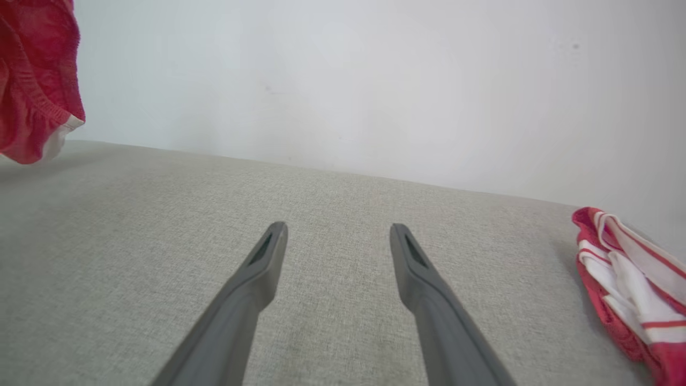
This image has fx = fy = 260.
What depth would a depth sensor at the camera report for the red-and-white striped cloth at (x=632, y=278)? Roughly is fine. Answer in a sentence.
Answer: It's 177 mm away.
Which lies at a shorter distance from the camera: point (x=588, y=330) or point (x=432, y=188)? Tell me briefly.
Answer: Point (x=588, y=330), by the look of it.
Can you estimate how far the red-and-white striped cloth at (x=632, y=278) is from point (x=529, y=157)? Roughly is fine. Tell me briefly.
Answer: roughly 377 mm
Checking: how far is point (x=62, y=278) from my camera right now? Roughly is fine. Tell me briefly.
Answer: Roughly 182 mm.
what is distance of point (x=529, y=157) to the camera
Roughly is fine. Tell me briefly.
Answer: Approximately 498 mm.
